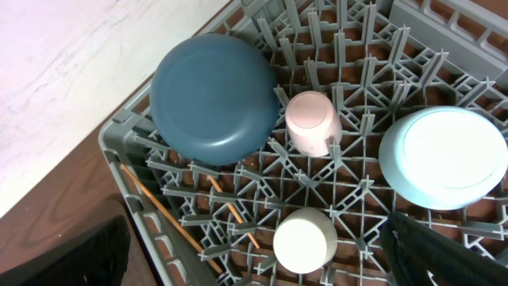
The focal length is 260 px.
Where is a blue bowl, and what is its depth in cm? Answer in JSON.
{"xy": [214, 102], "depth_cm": 35.1}
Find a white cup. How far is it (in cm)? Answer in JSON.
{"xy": [305, 233], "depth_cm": 27.3}
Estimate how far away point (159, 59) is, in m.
0.55
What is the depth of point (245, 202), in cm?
40.0
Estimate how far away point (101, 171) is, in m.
0.54
